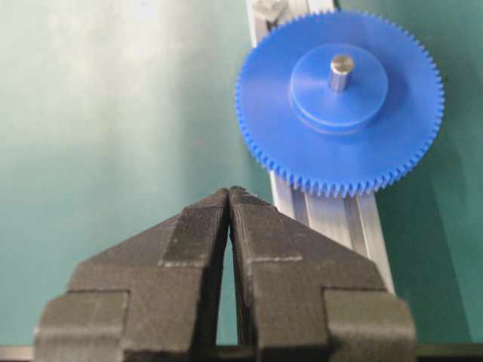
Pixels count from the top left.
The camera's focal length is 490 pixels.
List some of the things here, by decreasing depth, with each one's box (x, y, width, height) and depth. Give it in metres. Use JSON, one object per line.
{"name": "aluminum rail", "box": [246, 0, 149, 293], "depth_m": 0.295}
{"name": "blue plastic gear", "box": [235, 11, 209, 186], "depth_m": 0.276}
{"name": "silver metal shaft", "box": [329, 55, 26, 37], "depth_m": 0.261}

